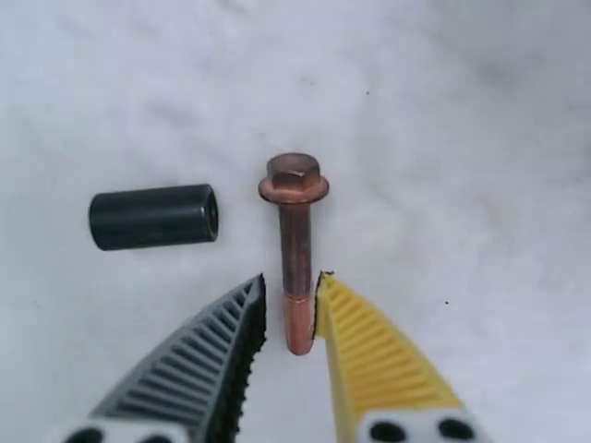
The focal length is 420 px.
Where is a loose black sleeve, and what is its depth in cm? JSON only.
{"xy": [151, 217], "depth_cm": 12.4}
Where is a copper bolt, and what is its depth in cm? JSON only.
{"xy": [295, 250], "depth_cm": 12.7}
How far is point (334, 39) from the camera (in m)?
0.12
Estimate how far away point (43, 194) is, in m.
0.14
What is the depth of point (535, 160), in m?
0.13
